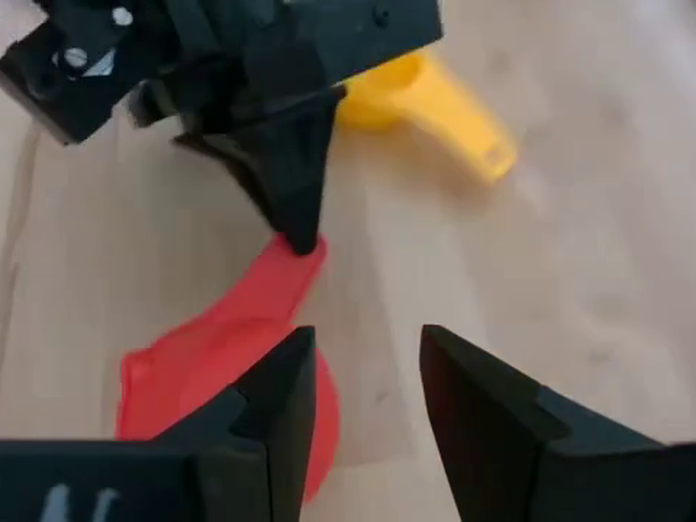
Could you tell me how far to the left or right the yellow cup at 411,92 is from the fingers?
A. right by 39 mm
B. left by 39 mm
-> A. right by 39 mm
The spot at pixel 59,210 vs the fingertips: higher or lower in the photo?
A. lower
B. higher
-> B. higher
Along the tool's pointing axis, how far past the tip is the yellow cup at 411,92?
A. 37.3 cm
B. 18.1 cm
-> B. 18.1 cm
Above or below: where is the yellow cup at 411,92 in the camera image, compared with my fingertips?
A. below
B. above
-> B. above
